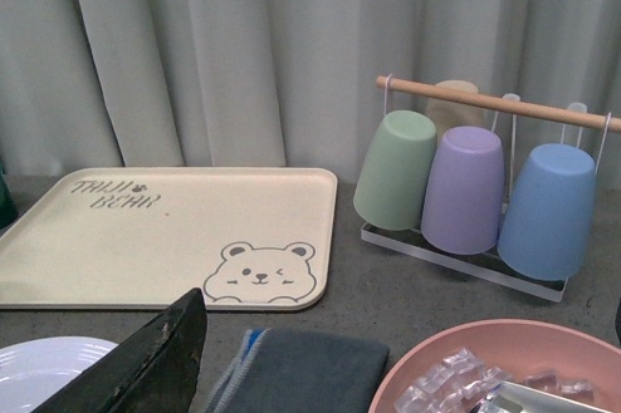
**Question:** Quick sanity check: is the cup rack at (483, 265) closer than 700 mm to the end effector tips?
**Answer:** Yep

